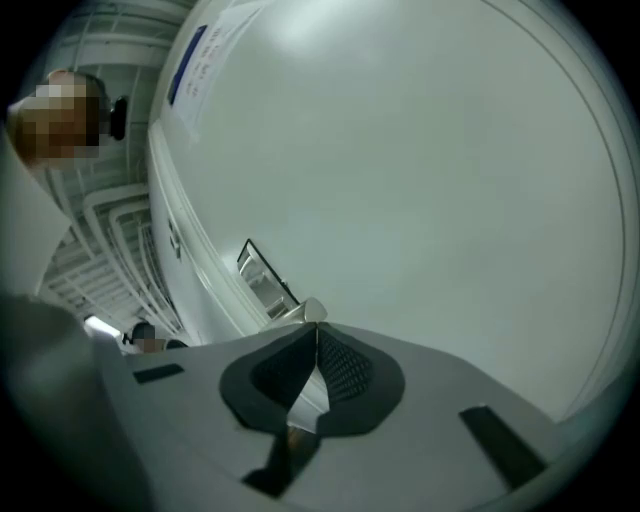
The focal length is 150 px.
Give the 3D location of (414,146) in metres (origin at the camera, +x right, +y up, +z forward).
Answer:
(0.071, 0.084, 0.090)

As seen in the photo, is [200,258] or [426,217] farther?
[200,258]

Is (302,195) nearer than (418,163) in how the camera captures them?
No

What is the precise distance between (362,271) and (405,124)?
13.7cm

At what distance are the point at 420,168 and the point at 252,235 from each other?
21.9 centimetres

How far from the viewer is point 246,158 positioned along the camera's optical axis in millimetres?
169

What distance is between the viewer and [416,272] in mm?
125

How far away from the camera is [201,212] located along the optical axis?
28.0 cm

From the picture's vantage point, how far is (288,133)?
13.2 cm

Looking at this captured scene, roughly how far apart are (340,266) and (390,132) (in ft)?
0.44

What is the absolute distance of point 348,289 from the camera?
0.17 meters

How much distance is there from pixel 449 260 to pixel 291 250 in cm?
16.8

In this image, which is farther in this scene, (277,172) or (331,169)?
(277,172)

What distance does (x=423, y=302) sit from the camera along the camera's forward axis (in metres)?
0.13

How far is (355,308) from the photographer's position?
0.564 ft

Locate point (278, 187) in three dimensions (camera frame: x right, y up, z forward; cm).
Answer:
(-5.0, 7.9, 16.3)

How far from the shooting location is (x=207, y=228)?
287 mm

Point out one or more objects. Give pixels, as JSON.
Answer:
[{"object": "door handle", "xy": [308, 312]}]
